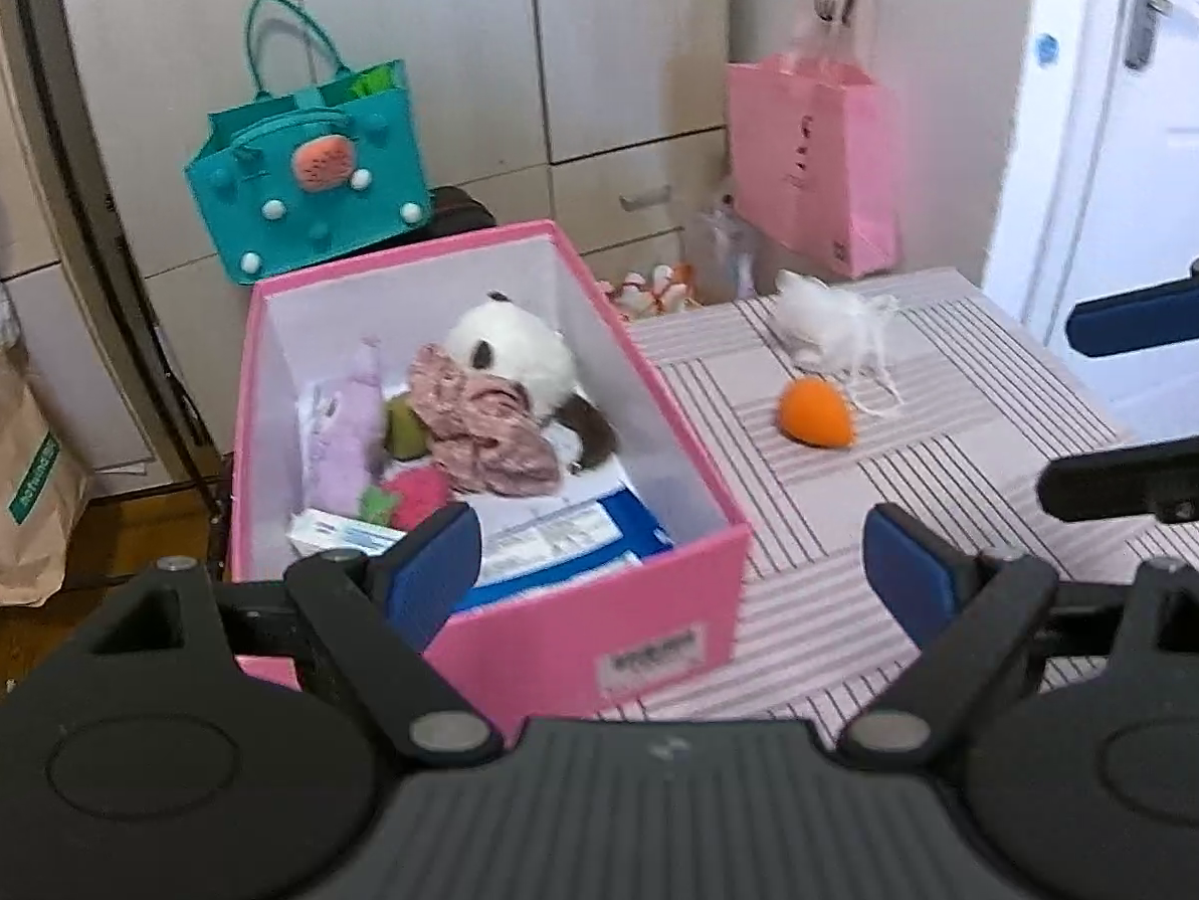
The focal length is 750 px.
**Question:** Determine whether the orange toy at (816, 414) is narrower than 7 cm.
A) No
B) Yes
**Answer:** B)

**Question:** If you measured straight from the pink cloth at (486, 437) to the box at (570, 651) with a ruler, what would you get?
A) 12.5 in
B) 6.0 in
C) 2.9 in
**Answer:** B)

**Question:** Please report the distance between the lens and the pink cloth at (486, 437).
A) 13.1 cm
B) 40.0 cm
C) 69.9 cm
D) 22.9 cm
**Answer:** B)

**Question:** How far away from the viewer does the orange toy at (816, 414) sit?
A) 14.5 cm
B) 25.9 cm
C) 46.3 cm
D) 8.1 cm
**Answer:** C)

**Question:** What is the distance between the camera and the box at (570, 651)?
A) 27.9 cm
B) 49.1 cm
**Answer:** A)

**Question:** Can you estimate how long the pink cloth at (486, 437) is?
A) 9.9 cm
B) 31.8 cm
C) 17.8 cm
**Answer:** A)

